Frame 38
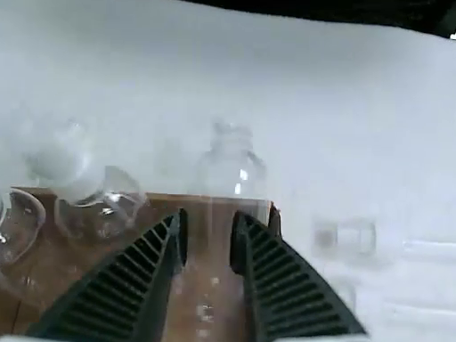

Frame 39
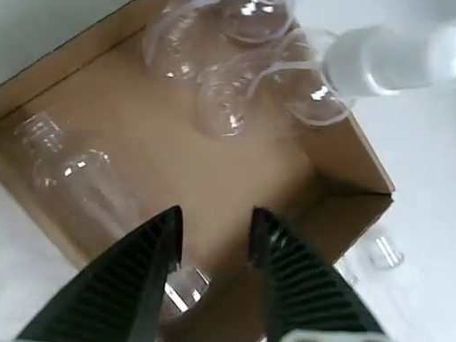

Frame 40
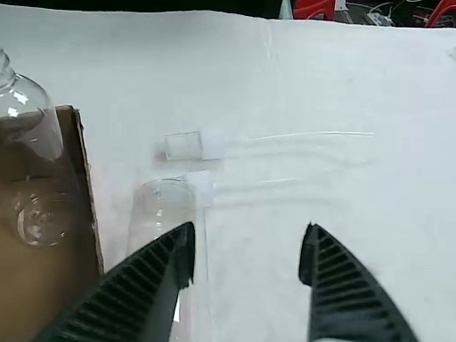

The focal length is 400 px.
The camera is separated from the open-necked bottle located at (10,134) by 16.1 cm.
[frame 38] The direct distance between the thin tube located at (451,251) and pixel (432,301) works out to 3.9 cm.
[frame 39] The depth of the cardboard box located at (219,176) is 24.1 cm.
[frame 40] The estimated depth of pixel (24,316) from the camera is 19.7 cm.
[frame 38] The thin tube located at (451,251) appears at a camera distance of 27.0 cm.
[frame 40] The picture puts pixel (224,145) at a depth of 30.0 cm.
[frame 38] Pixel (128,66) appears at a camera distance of 36.5 cm.
